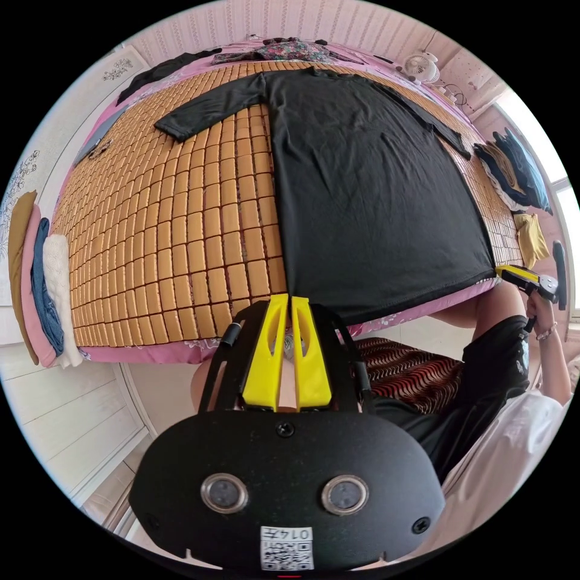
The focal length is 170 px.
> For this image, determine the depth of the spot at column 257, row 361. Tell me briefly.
Somewhere near 74 millimetres.
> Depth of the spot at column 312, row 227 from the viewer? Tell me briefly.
180 millimetres or so.
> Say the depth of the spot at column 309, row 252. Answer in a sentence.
It's 180 millimetres away.
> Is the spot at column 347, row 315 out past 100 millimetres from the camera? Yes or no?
Yes.
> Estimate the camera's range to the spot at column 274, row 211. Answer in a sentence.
The spot at column 274, row 211 sits about 180 millimetres away.
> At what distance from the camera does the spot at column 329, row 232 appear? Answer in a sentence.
It's roughly 182 millimetres from the lens.
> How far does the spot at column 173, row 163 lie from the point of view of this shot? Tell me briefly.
Maybe 169 millimetres.
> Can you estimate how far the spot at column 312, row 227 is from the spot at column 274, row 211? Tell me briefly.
47 millimetres or so.
